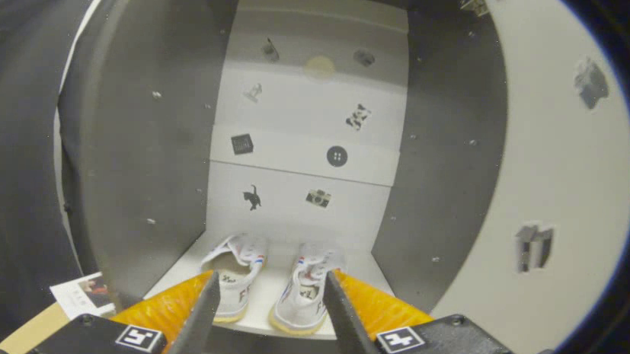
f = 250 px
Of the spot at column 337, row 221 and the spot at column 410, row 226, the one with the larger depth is the spot at column 337, row 221.
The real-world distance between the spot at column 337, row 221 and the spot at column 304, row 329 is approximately 10in.
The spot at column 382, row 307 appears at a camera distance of 4in.
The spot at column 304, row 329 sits 9in from the camera.
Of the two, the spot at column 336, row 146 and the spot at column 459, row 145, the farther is the spot at column 336, row 146.
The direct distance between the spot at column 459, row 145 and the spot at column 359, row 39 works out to 13in.
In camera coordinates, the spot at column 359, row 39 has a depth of 17in.
